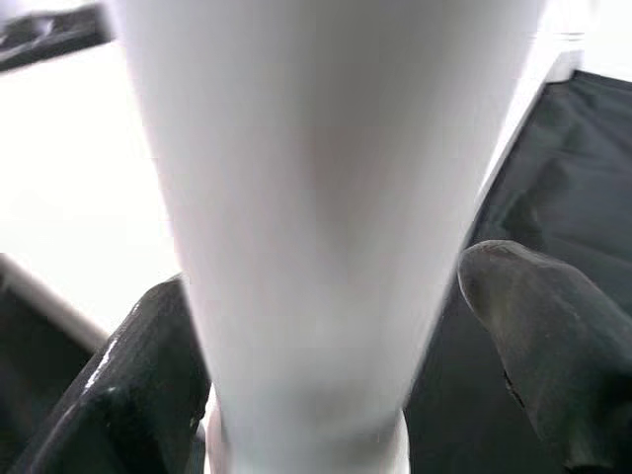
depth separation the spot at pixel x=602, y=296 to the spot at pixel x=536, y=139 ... 26 cm
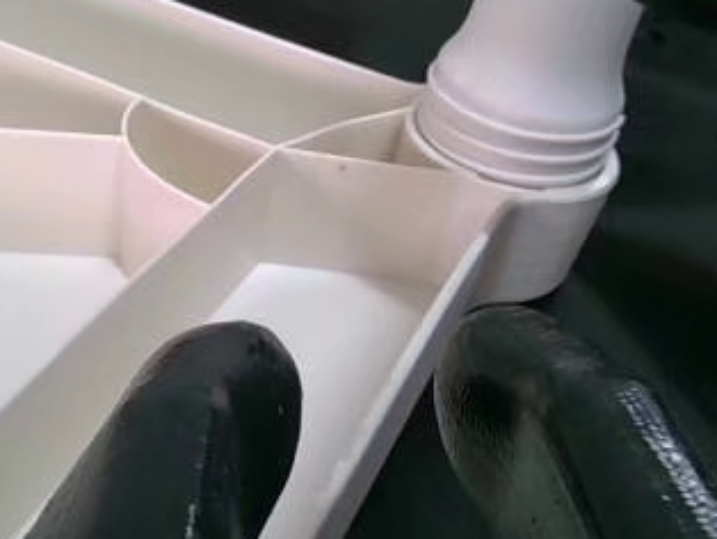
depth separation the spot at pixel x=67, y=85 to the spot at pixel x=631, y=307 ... 3 cm
